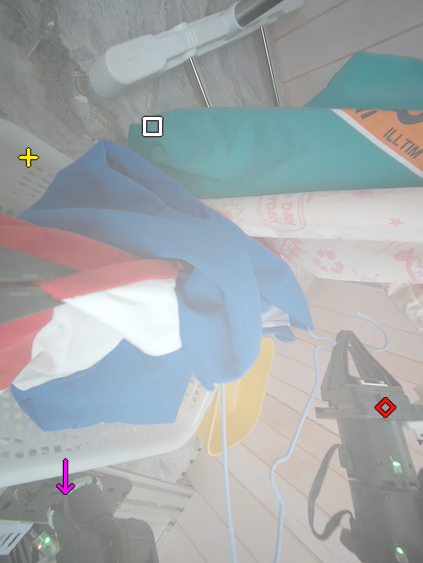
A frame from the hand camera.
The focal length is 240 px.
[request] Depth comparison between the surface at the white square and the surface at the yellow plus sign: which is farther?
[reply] the surface at the white square
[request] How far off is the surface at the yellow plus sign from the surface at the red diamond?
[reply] 0.360 metres
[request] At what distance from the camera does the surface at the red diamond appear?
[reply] 0.227 metres
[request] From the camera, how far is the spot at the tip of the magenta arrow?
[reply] 0.331 metres
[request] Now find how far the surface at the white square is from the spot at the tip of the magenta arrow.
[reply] 0.486 metres
